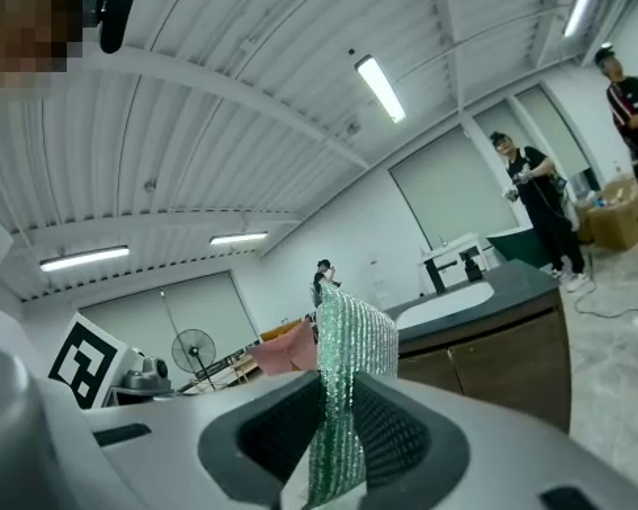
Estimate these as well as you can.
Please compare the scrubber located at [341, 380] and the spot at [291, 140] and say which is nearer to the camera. scrubber located at [341, 380]
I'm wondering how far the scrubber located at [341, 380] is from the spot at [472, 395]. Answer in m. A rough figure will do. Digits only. 0.8
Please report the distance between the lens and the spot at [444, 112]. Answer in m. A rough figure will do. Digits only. 2.5
